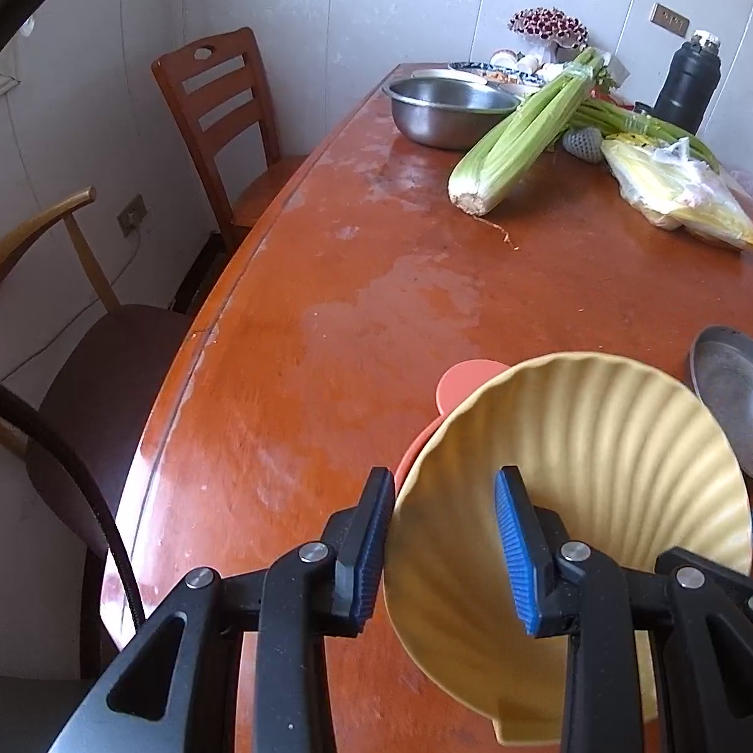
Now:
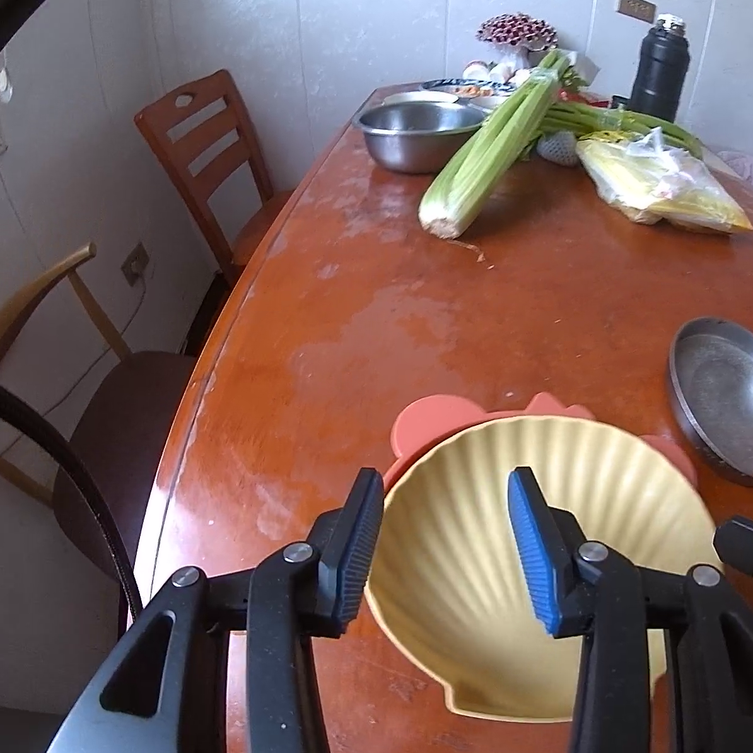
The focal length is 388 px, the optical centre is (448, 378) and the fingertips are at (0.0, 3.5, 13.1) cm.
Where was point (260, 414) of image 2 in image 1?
[267, 372]
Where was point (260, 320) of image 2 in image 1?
[272, 274]
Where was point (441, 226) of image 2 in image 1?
[469, 201]
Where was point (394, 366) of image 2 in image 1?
[414, 335]
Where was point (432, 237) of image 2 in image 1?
[457, 211]
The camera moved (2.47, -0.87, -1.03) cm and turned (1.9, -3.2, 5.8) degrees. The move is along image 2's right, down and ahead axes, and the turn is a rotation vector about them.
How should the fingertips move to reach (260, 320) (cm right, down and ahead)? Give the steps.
Same point in image 1: (272, 274)
Lens distortion: noticeable, but triangulation still works here
Without the rotation = (272, 274) rotated by (-1.9, 3.2, -5.8) degrees = (290, 307)
Parallax in x = 290 - 260 = 30 px
Pixels from centre = 290 - 448 = -158 px
Depth = (focal length * move right - pixels from centre * move ahead) / parallax = (388 * 2.47 - (-158) * (-1.03)) / 30 = (958.36 - 162.74) / 30 = 795.62 / 30 = 26.5 cm
Right of the camera ~ -14.1 cm
Down from the camera ~ -4.4 cm
Offset = (right, down, depth) - fingertips = (-14.1, -4.4, 26.5) - (0.0, 3.5, 13.1) = (-14.1, -7.9, 13.4) cm
Is that point where the fingertips would close? no
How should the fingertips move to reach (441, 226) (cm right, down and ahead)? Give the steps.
Same point in image 1: (469, 201)
Lens distortion: small
Without the rotation = (469, 201) rotated by (-1.9, 3.2, -5.8) degrees = (473, 213)
Parallax in x = 473 - 441 = 32 px
Pixels from centre = 473 - 448 = 25 px
Depth = (focal length * move right - pixels from centre * move ahead) / parallax = (388 * 2.47 - 25 * (-1.03)) / 32 = (958.36 - (-25.75)) / 32 = 984.11 / 32 = 30.8 cm
Right of the camera ~ -0.6 cm
Down from the camera ~ -12.8 cm
Offset = (right, down, depth) - fingertips = (-0.6, -12.8, 30.8) - (0.0, 3.5, 13.1) = (-0.6, -16.3, 17.7) cm
Is that point where the fingertips would close? no
